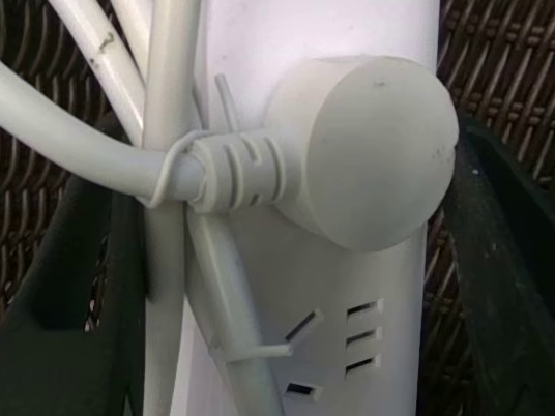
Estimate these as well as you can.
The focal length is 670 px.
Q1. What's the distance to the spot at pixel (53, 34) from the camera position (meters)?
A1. 0.188 m.

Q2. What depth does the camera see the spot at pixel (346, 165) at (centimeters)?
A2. 11.0 cm.

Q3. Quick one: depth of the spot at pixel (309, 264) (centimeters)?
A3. 12.6 cm.

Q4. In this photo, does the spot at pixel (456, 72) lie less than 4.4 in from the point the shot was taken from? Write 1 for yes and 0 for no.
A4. 0

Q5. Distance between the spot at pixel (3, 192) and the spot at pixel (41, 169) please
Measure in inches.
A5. 0.5 in.

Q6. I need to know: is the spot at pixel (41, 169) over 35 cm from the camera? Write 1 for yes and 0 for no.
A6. 0

